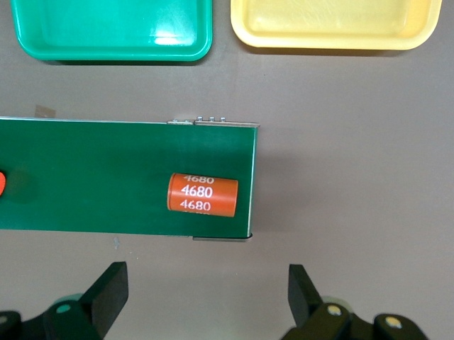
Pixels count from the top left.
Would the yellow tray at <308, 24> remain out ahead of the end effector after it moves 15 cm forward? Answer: Yes.
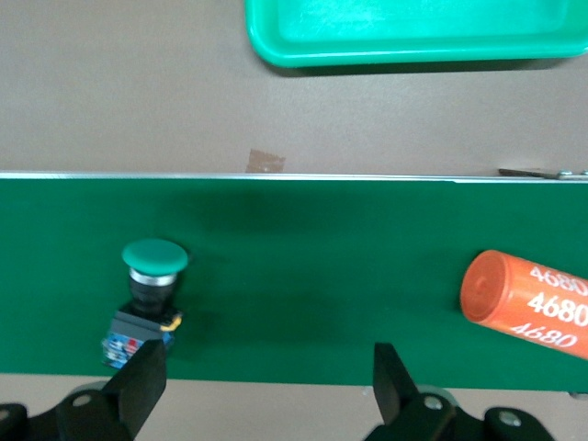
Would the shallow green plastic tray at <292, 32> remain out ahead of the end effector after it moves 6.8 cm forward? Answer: Yes.
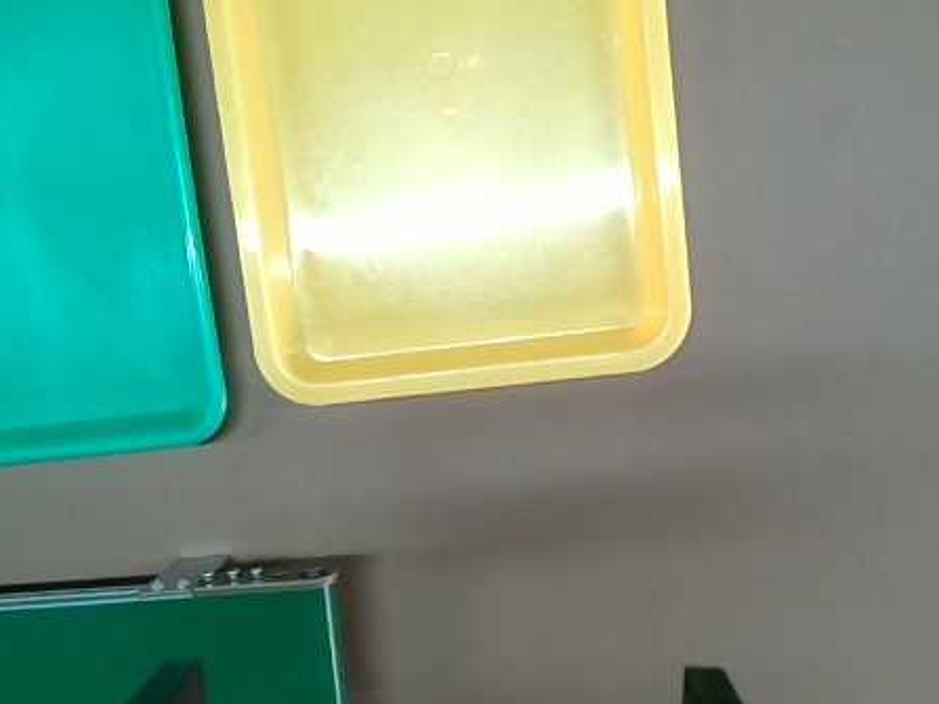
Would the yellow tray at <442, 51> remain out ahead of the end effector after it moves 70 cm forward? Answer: No.
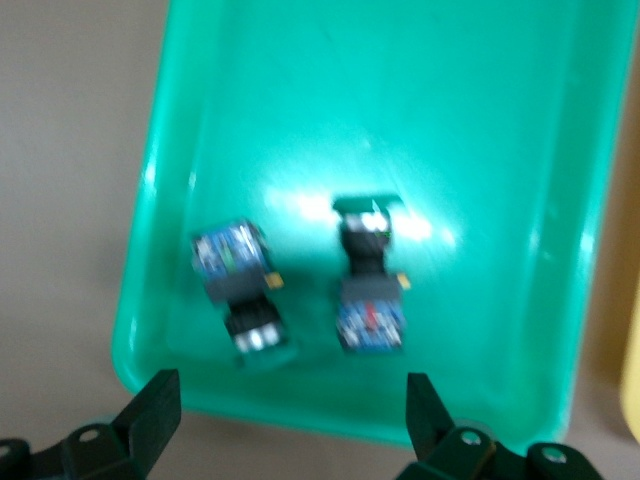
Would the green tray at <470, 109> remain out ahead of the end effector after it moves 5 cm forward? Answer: Yes.
